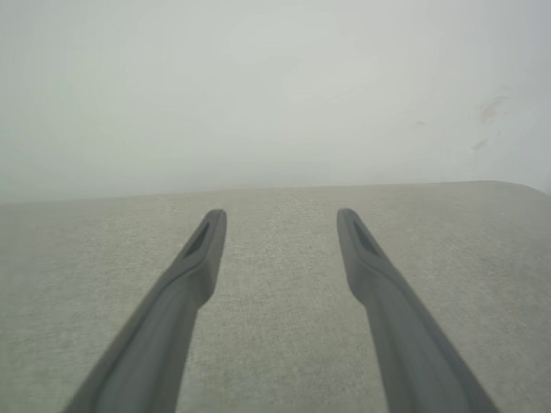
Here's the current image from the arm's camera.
Question: How distant is the point at 513,237 from the point at 101,170 in cm?
Answer: 64.5 centimetres

Question: Looking at this photo, what's the depth of the point at 2,102 in cm?
Answer: 42.4 centimetres

Question: Which one is farther, camera-wise: the point at 267,219 or the point at 438,71?
Answer: the point at 438,71

Question: Which sits in front relative to the camera, the point at 101,170 or the point at 513,237?
Answer: the point at 513,237

Question: Is the point at 502,148 more than 100 centimetres from where the picture was taken? (Y/N)
Answer: N

Question: How far is the point at 502,148 from the point at 438,71 in cm?
Answer: 33.9 centimetres

Question: How much distance lies between the point at 267,219 and the point at 2,102, point to point in cm?
Answer: 44.6 centimetres

Question: Say whether the point at 289,203 is located less than 29 centimetres from the camera that shot this. (Y/N)
Answer: N

